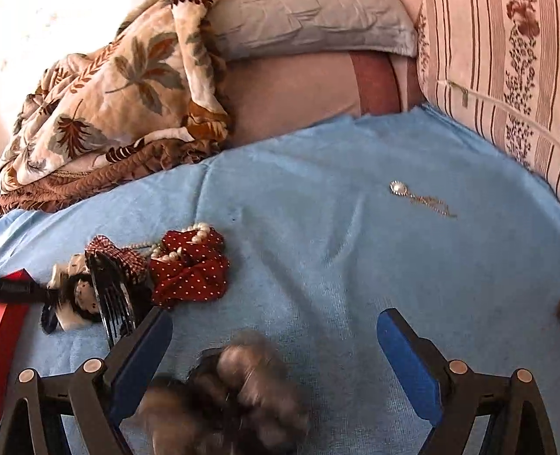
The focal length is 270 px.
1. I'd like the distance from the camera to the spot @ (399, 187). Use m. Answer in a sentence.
Relative to the camera, the spot @ (399, 187) sits at a depth of 0.28m.
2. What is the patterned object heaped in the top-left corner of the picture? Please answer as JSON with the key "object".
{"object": "blanket"}
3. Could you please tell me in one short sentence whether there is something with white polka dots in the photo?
Yes, there is a fabric item with white polka dots.
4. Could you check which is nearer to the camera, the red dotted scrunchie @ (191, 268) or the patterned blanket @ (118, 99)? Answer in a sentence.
Of the red dotted scrunchie @ (191, 268) and the patterned blanket @ (118, 99), the one in front from the camera's view is the red dotted scrunchie.
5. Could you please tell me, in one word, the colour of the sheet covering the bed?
Blue
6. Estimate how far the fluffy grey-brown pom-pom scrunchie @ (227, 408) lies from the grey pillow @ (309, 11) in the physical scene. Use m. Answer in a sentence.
A straight line from the grey pillow @ (309, 11) to the fluffy grey-brown pom-pom scrunchie @ (227, 408) would be 0.52m long.
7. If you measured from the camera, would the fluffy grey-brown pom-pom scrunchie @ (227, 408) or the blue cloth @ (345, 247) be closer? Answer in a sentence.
Comparing how far the fluffy grey-brown pom-pom scrunchie @ (227, 408) and the blue cloth @ (345, 247) are from the camera, the nearer is the fluffy grey-brown pom-pom scrunchie.
